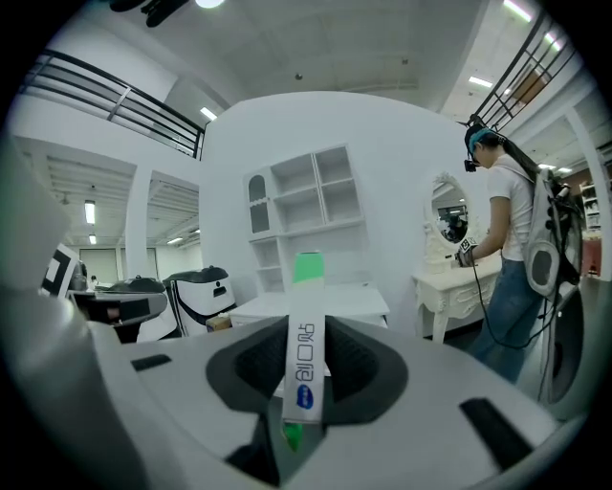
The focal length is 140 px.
**What's the 3D distance the pack seen at x=306, y=358 to the desk seen at x=263, y=308?
[1] 0.50 m [2] 0.26 m [3] 0.98 m**
3

**From where this photo was taken, how far away is the desk seen at x=263, y=308?
[1] 0.14 m [2] 0.26 m [3] 0.93 m [4] 0.49 m**
3

**In terms of distance from the camera, does the pack seen at x=306, y=358 exceed point x=341, y=163?
[1] No [2] Yes**
1

**Camera-wise, point x=385, y=233 or point x=264, y=279, which is closer?
[1] point x=264, y=279 [2] point x=385, y=233**
2

**What is the depth value of point x=229, y=182?
[1] 0.83 m [2] 1.67 m**
2

**which is nearer, point x=272, y=289 or point x=198, y=131
[1] point x=272, y=289 [2] point x=198, y=131**
1

